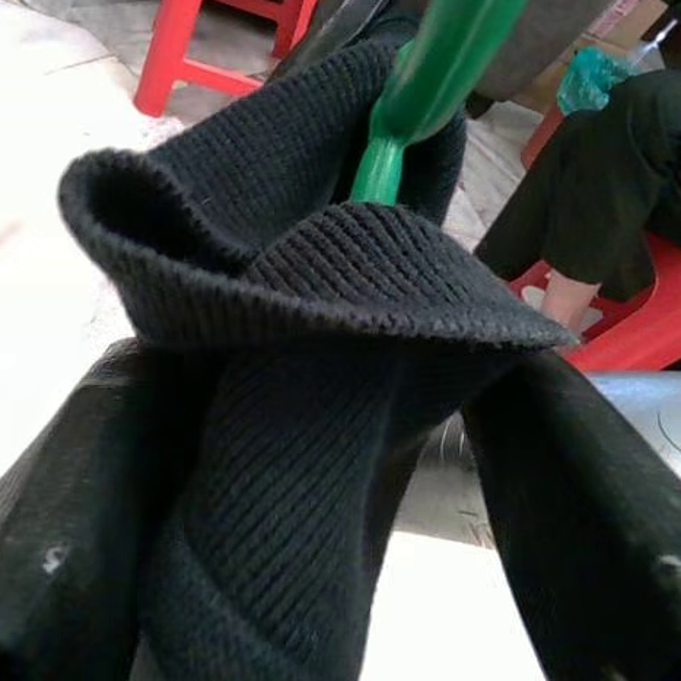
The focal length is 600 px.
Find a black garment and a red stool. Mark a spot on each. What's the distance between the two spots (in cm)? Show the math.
Black garment: pixel (654, 162), depth ≈ 80.0 cm
Red stool: pixel (168, 64), depth ≈ 110.9 cm
Offset in the image plane ≈ 76.7 cm
Depth offset = 110.9 - 80.0 = 30.9 cm
Total distance = √(offset in the image plane² + depth offset²) = √(76.7² + 30.9²) = 82.7 cm
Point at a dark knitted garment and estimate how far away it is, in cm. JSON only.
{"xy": [353, 324], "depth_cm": 5.9}
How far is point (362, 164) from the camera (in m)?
0.083
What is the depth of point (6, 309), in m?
0.883
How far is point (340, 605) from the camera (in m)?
0.062
